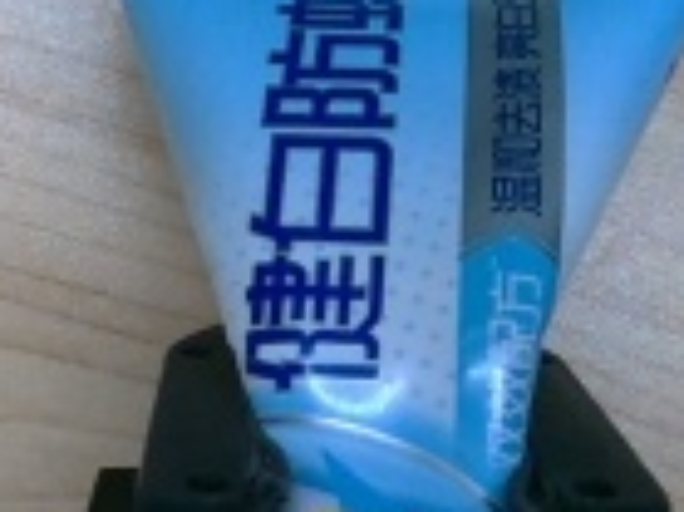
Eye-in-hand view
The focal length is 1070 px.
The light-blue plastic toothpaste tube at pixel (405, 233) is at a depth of 8.3 centimetres.
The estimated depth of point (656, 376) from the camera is 12.6 centimetres.
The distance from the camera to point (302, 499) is 7.9 centimetres.
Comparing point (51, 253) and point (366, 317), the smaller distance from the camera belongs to point (366, 317).
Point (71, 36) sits 12.1 centimetres from the camera.
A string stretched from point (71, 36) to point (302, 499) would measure 6.6 centimetres.
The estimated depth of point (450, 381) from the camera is 8.1 centimetres.
